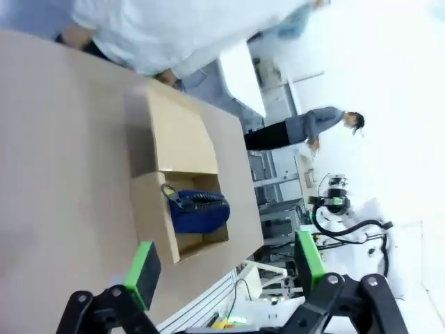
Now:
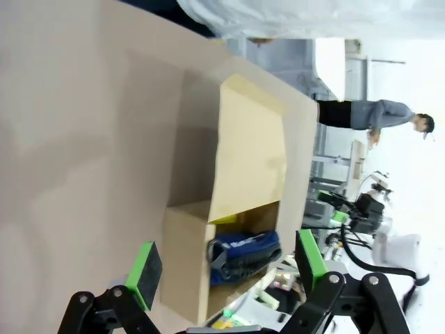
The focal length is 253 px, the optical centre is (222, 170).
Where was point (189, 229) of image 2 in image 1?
[147, 184]
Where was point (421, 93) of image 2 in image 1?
[346, 93]
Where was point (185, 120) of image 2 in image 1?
[131, 122]
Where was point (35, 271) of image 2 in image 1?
[42, 213]
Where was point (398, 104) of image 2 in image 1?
[327, 109]
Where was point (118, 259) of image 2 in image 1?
[101, 215]
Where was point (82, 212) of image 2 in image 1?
[73, 173]
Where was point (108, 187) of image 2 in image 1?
[88, 159]
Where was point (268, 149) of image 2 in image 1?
[193, 133]
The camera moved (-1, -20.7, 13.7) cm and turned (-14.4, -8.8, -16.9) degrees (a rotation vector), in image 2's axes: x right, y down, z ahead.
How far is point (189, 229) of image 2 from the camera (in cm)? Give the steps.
Match in image 1: (147, 184)
Lens distortion: small
Corrected for the turn = (147, 184) rotated by (14.4, 8.8, 16.9) degrees = (194, 104)
Parallax in y = 104 - 229 = -125 px
Pixels from centre = 104 - 170 = -66 px
Depth = (focal length · move down - pixels from centre · move ahead) / parallax = (253 · (-20.7) - (-66) · 13.7) / (-125) = (-5237.1 - (-904.2)) / (-125) = -4332.9 / (-125) = 34.7 cm
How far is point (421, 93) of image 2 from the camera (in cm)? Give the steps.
Match in image 1: (346, 93)
Lens distortion: too large to triangulate
Depth ≈ 278.8 cm
